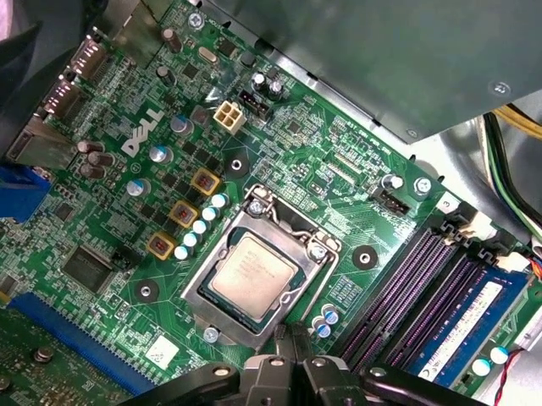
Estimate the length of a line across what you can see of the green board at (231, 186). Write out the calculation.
True size: about 15.9 cm
Opposite edges: (114, 350), (304, 85)
Size in pixels = sqrt((304 - 114)^2 + (350 - 85)^2) = 326 px
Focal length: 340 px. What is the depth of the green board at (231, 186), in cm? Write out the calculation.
Distance = focal length * true size / size in pixels = 340 * 15.9 / 326 = 16.6 cm
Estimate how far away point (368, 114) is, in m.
0.165
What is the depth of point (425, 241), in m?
0.155
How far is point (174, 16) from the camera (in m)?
0.160
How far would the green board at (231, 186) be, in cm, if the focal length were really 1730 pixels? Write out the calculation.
Distance = focal length * true size / size in pixels = 1730 * 15.9 / 326 = 84.4 cm
